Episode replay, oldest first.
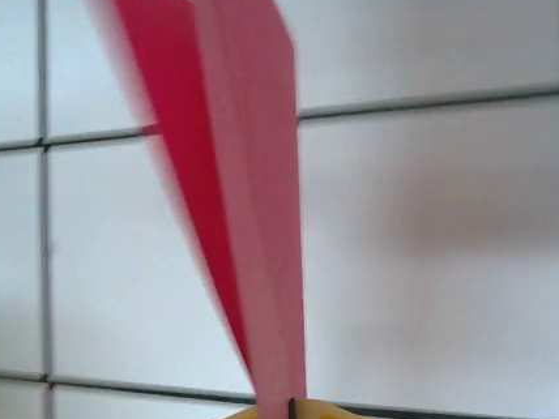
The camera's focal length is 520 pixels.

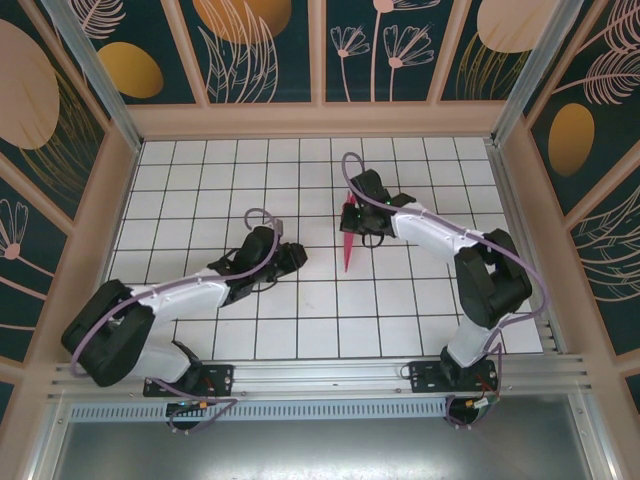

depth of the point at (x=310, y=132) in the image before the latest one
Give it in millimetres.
177
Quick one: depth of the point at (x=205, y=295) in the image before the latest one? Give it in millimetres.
189
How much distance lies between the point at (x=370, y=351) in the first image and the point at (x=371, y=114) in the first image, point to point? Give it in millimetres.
78
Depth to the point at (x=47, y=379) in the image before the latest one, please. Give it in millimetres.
212
